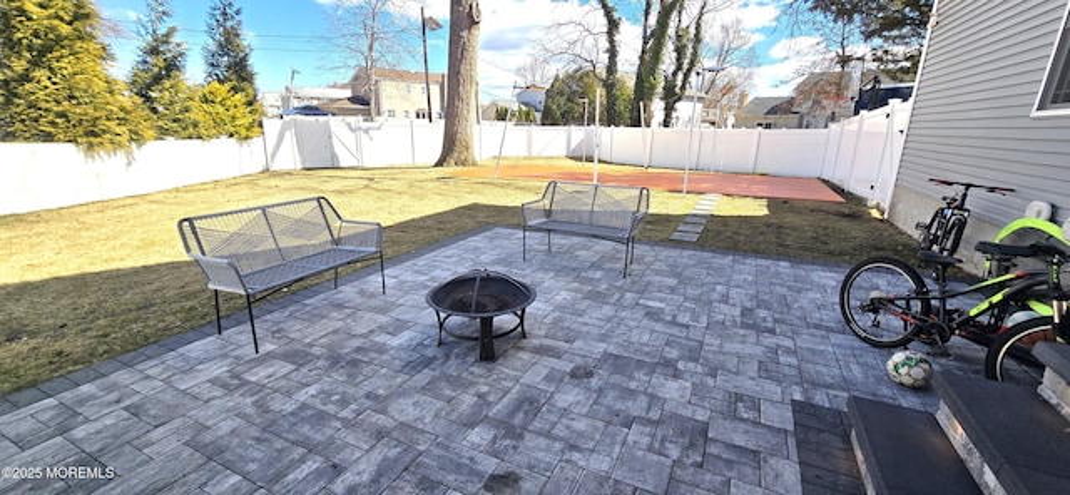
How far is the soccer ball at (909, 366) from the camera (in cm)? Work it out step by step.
Opposite edges: (885, 369), (933, 369)
Real span ≈ 30.3 cm
Apparent span = 933 − 885 = 48 px
Focal length ≈ 440 px
Depth = focal length × real span / apparent span = 440 × 30.3 / 48 = 277.8 cm
